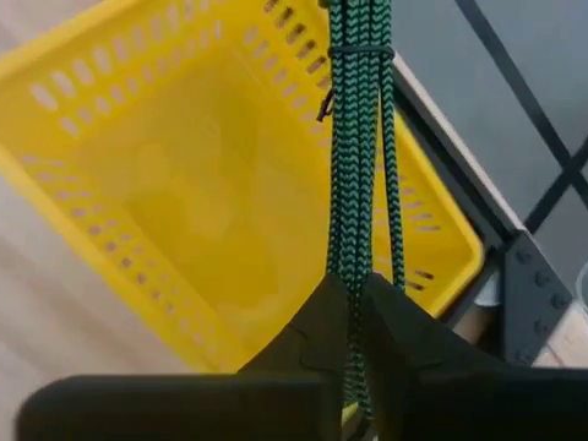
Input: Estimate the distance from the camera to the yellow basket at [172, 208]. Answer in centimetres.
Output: Estimated at 17.5cm.
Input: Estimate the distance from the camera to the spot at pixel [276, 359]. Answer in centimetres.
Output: Estimated at 6.2cm.
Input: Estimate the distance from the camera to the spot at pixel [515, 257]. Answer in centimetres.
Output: Estimated at 21.2cm.
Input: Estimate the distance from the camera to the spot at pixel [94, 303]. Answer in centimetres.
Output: Estimated at 16.7cm.
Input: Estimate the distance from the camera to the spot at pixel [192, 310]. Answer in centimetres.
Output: Estimated at 17.3cm.
